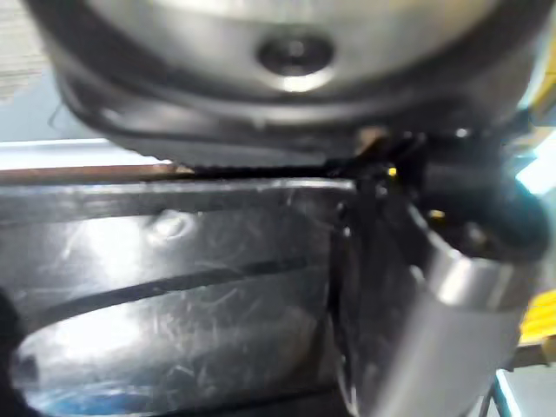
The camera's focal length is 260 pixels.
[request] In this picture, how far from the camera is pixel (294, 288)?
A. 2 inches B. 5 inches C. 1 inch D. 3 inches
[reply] D.
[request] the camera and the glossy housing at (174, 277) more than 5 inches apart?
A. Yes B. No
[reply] B.
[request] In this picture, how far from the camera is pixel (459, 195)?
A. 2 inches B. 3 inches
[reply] A.
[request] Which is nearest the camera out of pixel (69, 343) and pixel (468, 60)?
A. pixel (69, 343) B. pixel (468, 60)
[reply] B.
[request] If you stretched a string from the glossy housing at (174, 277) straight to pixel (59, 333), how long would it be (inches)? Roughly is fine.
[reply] 1 inch.
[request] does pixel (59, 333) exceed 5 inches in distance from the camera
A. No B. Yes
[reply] A.
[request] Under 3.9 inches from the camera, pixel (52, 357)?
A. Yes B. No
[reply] A.
